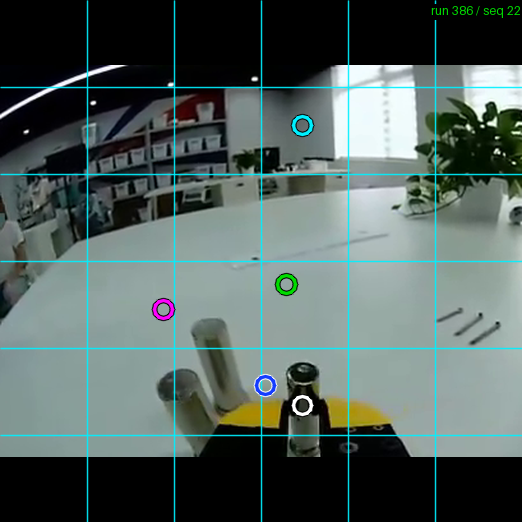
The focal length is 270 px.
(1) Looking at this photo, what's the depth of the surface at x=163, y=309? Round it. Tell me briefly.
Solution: Around 0.30 m.
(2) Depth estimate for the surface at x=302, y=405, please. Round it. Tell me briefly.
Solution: 0.10 m or so.
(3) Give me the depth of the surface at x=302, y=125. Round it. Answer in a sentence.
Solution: It's roughly 5.04 m from the lens.
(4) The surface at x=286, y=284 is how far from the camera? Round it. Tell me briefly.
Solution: 0.32 m from the camera.
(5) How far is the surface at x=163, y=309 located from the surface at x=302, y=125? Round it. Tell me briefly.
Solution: Estimated: 5.61 m.
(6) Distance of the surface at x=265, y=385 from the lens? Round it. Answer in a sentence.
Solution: The camera is 0.18 m from the surface at x=265, y=385.
